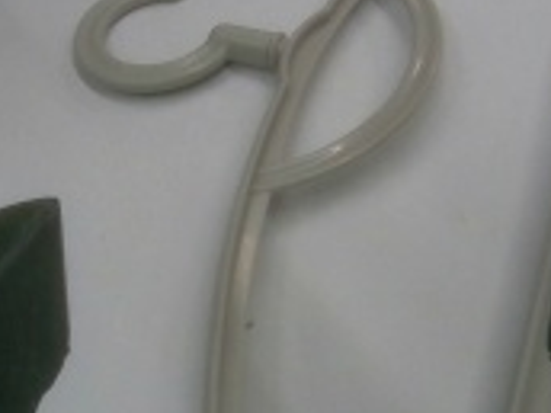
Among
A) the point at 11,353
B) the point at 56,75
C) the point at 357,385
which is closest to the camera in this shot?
the point at 11,353

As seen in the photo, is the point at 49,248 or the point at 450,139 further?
the point at 450,139

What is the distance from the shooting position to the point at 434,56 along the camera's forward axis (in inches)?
9.29

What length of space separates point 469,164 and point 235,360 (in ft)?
0.319

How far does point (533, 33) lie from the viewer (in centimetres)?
25.4

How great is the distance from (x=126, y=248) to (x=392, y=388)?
86mm

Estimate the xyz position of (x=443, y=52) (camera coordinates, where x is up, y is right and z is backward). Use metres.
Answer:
(0.055, 0.060, -0.250)

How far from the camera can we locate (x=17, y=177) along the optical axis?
22.4 cm

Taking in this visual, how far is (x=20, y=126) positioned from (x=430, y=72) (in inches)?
5.54

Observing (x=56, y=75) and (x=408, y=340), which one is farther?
(x=56, y=75)

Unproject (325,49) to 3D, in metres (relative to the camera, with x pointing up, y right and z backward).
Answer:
(0.056, 0.017, -0.247)

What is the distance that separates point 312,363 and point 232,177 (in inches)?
2.61

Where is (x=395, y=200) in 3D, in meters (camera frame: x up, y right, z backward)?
(0.002, 0.036, -0.214)

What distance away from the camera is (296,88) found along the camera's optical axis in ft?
0.764

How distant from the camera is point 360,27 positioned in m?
0.259

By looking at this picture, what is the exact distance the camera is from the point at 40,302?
3.46 inches

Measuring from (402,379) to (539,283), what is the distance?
4.8 centimetres

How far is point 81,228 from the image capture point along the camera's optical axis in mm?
212

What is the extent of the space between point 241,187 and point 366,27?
3.60 inches

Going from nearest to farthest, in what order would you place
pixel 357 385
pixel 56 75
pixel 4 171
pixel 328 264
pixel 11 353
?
pixel 11 353, pixel 357 385, pixel 328 264, pixel 4 171, pixel 56 75

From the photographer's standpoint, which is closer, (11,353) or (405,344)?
(11,353)

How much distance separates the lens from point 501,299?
194 mm

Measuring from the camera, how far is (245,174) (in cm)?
20.8
